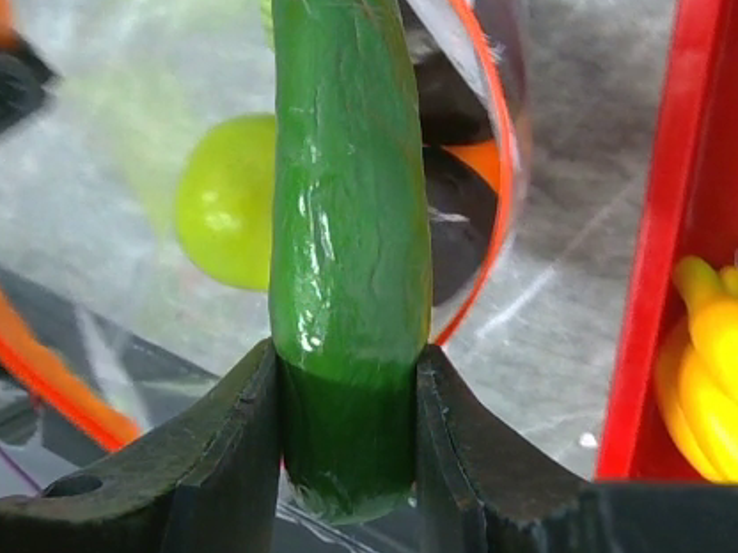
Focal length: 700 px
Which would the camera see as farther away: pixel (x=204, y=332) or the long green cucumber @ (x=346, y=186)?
pixel (x=204, y=332)
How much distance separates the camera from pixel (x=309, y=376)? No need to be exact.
about 0.13 m
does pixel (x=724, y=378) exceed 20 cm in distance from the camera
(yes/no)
yes
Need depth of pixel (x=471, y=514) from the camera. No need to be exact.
about 0.06 m
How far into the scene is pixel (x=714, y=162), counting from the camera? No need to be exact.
about 0.31 m
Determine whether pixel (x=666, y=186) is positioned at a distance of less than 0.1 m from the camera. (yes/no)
no
